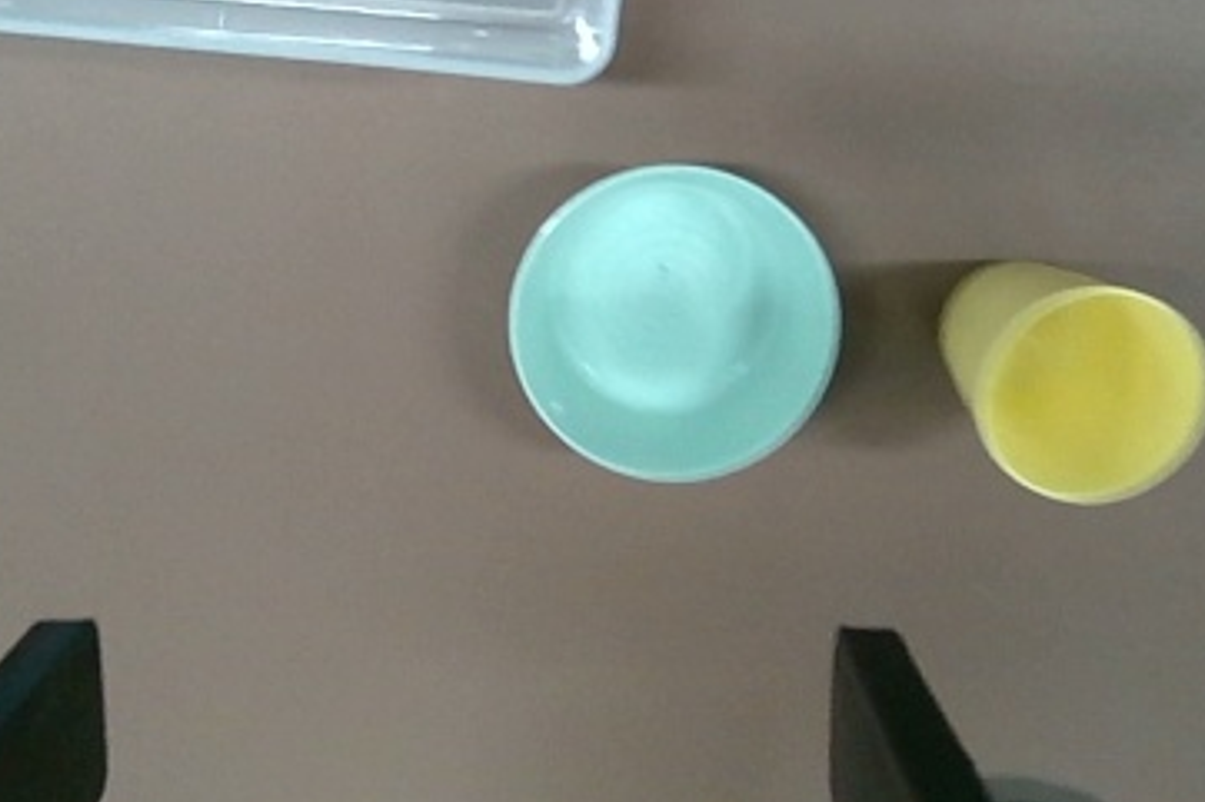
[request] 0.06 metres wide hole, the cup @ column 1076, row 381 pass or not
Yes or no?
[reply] no
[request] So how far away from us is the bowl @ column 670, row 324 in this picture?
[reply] About 0.515 metres.
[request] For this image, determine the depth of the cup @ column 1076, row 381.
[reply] The camera is 0.487 metres from the cup @ column 1076, row 381.
